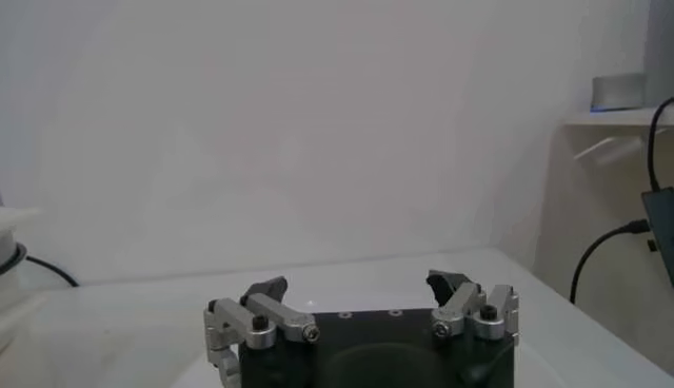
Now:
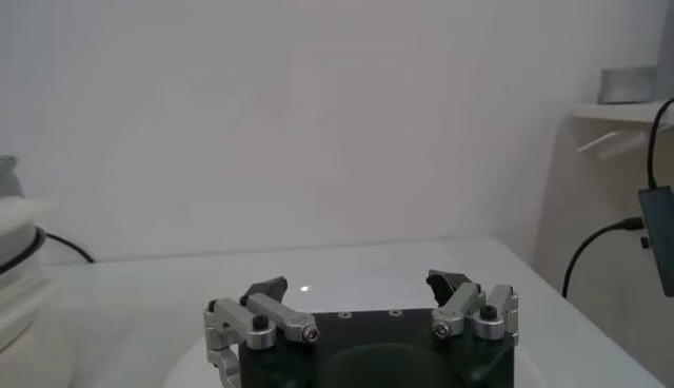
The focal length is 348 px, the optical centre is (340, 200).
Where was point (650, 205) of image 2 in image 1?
[654, 206]
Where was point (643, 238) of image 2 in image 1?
[650, 241]
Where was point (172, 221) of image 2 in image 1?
[163, 240]
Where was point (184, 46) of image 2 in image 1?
[178, 60]
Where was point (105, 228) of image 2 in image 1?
[92, 248]
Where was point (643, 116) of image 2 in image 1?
[639, 120]
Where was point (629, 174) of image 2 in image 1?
[625, 180]
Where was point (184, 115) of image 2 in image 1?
[177, 129]
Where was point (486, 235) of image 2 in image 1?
[486, 246]
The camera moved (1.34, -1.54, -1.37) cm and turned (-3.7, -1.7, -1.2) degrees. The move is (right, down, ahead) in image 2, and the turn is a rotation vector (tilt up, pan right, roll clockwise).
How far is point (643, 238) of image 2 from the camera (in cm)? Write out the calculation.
Match in image 1: (650, 241)
Lens distortion: small
Corrected for the turn = (650, 241) rotated by (3.7, 1.7, 1.2) degrees = (666, 226)
Parallax in x = 666 - 643 = 23 px
Pixels from centre = 666 - 340 = 326 px
Depth = (focal length * move right - pixels from centre * move ahead) / parallax = (348 * 1.34 - 326 * (-1.37)) / 23 = (466.32 - (-446.62)) / 23 = 912.94 / 23 = 39.7 cm
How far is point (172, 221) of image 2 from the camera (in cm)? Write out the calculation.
Match in image 1: (163, 240)
Lens distortion: small
Corrected for the turn = (163, 240) rotated by (3.7, 1.7, 1.2) degrees = (176, 213)
Parallax in y = 213 - 221 = -8 px, too small to triangulate
Depth by eye ≈ 60.5 cm
